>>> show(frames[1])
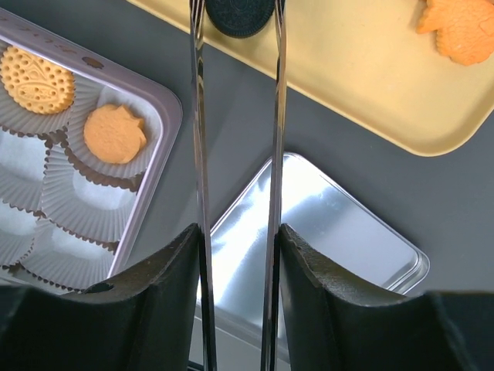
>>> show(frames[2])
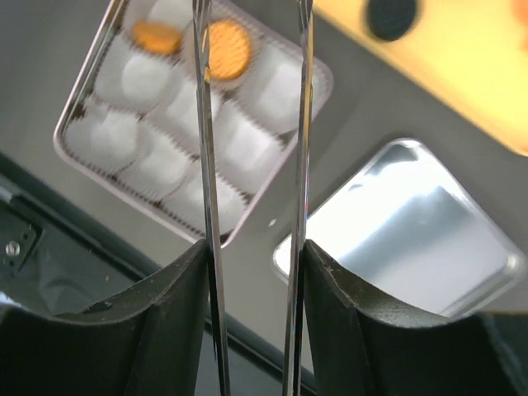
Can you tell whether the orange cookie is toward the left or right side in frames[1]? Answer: left
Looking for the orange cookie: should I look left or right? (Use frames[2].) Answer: left
